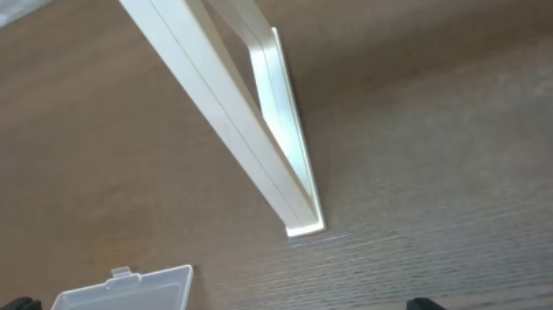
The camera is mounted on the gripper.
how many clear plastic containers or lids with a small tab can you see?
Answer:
Just one
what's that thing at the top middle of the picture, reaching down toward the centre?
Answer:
It's a white angled frame that looks like a stand.
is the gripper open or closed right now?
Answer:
It looks open, with the dark tips far apart at the bottom edge.
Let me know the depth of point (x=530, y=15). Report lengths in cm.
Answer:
approx. 32.0cm
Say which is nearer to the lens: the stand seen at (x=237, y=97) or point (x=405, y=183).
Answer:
the stand seen at (x=237, y=97)
